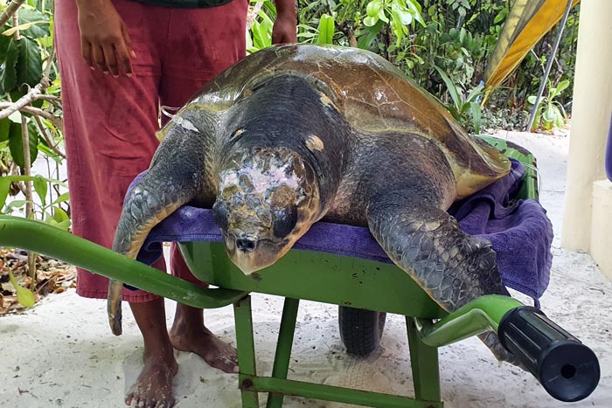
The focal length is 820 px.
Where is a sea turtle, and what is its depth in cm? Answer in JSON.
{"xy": [322, 167], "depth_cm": 138.9}
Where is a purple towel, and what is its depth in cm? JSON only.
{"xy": [351, 240], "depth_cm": 133.0}
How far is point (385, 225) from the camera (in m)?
1.331
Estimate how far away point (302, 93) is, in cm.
149.0
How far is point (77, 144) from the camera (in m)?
1.846
